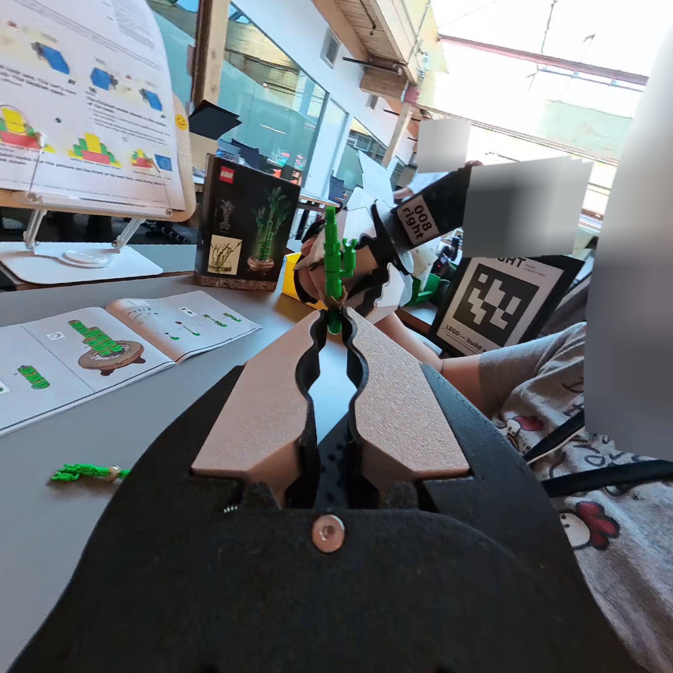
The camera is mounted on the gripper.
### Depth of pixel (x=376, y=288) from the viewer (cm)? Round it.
21 centimetres

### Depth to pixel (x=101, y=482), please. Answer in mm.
260 millimetres

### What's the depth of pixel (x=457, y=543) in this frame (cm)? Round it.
5 centimetres

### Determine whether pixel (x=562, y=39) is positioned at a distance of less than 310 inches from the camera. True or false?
true

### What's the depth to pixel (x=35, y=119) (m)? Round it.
0.39 metres

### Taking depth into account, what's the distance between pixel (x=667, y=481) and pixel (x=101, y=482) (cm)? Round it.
46 centimetres

